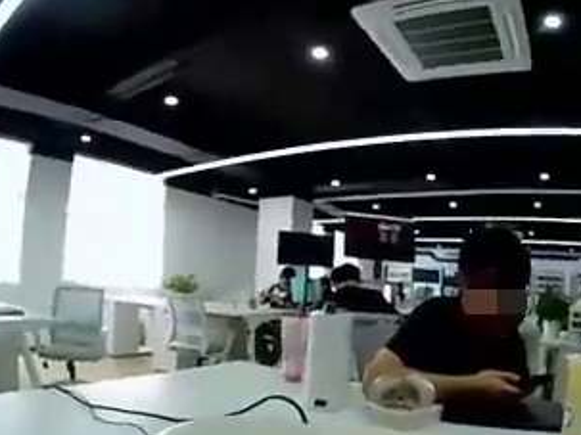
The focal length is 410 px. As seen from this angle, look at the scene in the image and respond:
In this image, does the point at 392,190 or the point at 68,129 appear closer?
the point at 68,129

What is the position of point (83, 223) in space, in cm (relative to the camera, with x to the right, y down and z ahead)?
(-274.3, -0.6, 491.8)

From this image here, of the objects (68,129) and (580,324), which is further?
(68,129)

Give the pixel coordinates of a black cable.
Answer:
(167,418)

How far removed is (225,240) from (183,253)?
31.50 inches

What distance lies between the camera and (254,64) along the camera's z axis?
11.586ft

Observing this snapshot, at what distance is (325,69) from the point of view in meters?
3.533

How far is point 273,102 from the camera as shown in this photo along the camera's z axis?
4.222 meters

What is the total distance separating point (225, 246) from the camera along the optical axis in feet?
21.442

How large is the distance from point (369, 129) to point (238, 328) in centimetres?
269.0

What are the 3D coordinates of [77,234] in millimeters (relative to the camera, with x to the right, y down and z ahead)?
(-2780, 143, 4810)

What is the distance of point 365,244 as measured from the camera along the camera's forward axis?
321.5 centimetres

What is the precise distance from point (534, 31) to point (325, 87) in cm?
206.7

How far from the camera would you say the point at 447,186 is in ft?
18.122

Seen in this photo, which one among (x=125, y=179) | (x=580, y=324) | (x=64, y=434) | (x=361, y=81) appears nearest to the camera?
(x=64, y=434)

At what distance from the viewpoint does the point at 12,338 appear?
6.712ft

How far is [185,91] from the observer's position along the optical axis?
159.19 inches

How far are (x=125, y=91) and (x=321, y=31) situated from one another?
221.3cm
